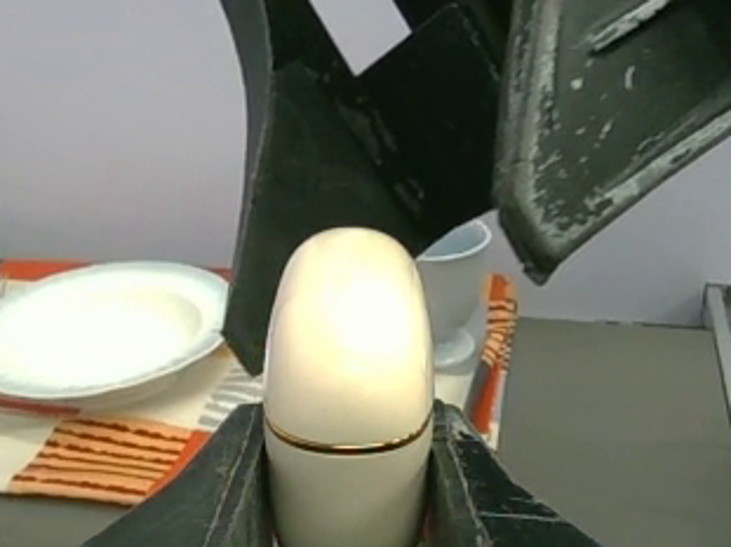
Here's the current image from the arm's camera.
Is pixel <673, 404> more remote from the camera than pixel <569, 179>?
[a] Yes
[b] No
a

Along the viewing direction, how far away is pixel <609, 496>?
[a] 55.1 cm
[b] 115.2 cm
a

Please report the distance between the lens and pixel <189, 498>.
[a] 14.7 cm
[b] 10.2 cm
b

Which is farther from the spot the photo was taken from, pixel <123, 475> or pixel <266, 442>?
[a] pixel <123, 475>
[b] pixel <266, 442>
a

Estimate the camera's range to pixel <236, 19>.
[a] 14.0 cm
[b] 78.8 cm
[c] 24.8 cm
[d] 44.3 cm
c

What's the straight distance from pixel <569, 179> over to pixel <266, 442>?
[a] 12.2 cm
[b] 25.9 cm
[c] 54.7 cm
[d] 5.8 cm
d

